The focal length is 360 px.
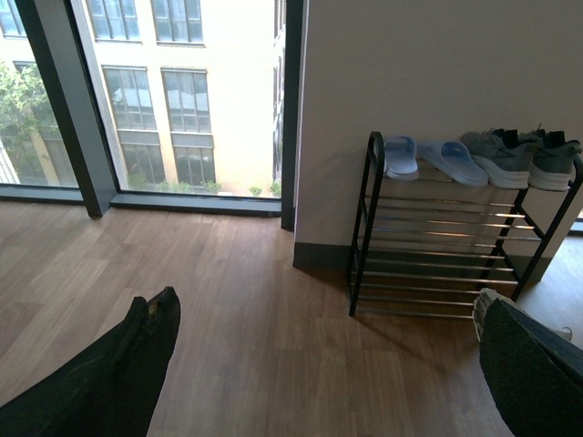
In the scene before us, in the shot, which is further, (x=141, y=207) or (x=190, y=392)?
(x=141, y=207)

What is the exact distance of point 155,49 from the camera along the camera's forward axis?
4.545 ft

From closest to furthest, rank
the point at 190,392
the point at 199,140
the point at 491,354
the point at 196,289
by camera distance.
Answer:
the point at 491,354 < the point at 190,392 < the point at 196,289 < the point at 199,140

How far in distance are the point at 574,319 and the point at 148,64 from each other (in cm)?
170.4

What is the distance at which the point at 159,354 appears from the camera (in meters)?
0.087

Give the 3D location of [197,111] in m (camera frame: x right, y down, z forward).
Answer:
(-0.390, -0.465, 1.507)

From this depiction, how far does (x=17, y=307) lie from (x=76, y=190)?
771 mm

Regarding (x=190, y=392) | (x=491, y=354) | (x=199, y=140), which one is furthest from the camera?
(x=199, y=140)

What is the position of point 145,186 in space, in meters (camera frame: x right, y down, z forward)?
(-0.693, -0.178, 1.724)

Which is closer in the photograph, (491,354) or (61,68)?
(491,354)

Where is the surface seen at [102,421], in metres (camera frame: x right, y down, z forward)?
(-0.035, 0.037, 0.067)

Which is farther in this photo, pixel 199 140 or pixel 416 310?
pixel 199 140

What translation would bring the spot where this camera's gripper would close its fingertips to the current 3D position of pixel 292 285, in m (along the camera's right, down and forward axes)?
(-0.004, 0.180, 1.086)

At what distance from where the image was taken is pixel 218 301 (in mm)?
1126

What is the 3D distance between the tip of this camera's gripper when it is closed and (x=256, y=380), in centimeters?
89.3

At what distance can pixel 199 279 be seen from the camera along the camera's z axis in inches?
47.87

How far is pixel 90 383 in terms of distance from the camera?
0.212ft

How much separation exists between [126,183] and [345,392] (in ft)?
4.525

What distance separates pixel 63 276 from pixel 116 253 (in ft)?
0.597

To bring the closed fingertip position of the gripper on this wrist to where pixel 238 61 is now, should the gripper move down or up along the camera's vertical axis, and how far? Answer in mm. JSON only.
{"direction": "up", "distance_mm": 639}

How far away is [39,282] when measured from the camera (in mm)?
1196

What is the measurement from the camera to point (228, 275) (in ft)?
4.034

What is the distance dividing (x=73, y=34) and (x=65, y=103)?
254 mm

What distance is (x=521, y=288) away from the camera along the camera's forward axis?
3.579ft

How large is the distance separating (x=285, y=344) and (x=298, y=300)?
0.167m

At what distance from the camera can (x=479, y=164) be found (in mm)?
873

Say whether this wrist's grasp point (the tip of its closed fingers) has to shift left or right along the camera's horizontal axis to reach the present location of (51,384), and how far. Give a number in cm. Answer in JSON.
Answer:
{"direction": "left", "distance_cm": 5.2}
